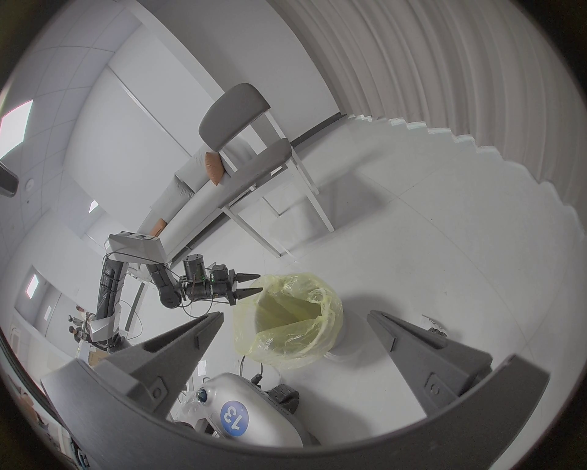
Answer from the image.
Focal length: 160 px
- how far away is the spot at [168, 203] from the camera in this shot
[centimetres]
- 181.7 cm
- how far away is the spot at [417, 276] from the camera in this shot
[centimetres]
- 43.6 cm
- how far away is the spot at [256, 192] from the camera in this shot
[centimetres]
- 59.5 cm
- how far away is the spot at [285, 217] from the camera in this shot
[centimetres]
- 109.3 cm
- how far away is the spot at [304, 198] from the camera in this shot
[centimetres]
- 109.9 cm
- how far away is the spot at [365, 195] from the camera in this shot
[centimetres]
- 79.3 cm
